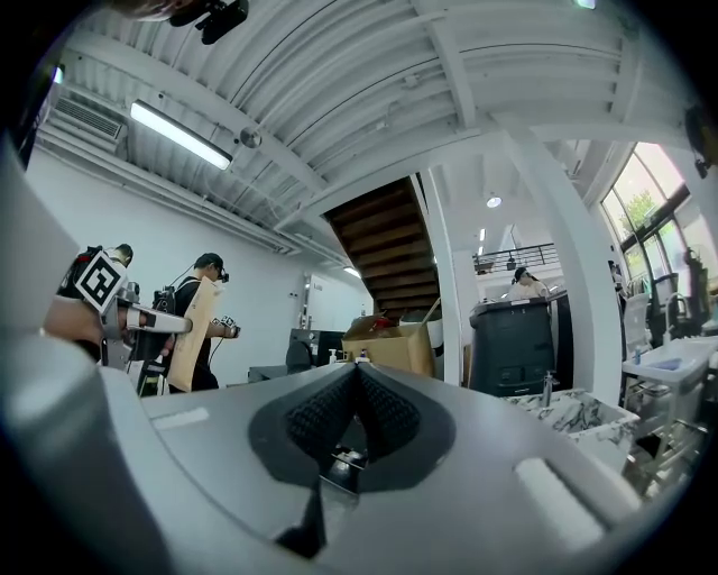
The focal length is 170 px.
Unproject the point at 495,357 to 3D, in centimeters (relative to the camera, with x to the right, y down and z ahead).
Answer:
(87.0, 48.6, 87.3)

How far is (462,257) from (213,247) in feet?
11.872

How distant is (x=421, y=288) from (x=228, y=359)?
10.758 ft

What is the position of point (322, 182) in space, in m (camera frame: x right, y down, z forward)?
(-0.455, -1.202, 1.845)

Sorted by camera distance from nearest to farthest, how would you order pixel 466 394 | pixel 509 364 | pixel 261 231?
pixel 466 394
pixel 509 364
pixel 261 231

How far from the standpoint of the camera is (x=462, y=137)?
1044 millimetres

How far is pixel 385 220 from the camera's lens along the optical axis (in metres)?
2.103

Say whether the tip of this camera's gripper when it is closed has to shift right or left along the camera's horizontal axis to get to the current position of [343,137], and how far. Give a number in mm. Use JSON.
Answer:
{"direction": "left", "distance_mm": 155}

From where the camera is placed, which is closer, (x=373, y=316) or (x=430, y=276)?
(x=373, y=316)

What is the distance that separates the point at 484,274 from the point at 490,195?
2.864 metres

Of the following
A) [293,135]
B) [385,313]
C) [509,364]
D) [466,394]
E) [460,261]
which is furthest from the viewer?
[385,313]

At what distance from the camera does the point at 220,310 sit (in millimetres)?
2104

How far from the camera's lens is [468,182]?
307.0cm

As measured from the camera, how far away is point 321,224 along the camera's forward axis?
2370 mm

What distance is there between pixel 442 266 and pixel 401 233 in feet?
3.819

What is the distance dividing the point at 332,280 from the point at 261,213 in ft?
7.122

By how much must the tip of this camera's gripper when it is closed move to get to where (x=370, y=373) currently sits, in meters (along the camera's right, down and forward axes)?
(0.013, 0.001, -0.013)

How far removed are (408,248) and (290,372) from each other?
6.698ft

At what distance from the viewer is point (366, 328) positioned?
143.0cm

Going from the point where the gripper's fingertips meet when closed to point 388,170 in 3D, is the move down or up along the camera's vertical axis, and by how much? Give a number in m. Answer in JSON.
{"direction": "up", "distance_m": 1.153}

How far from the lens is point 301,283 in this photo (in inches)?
133.29

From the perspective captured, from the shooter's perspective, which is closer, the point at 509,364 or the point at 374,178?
the point at 509,364

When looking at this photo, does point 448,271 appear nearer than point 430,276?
Yes

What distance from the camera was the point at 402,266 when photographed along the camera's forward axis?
2560mm

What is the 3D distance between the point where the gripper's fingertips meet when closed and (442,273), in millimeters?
1204

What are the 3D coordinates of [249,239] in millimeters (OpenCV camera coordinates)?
(-1841, -710, 2489)

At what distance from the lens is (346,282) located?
4.466 m
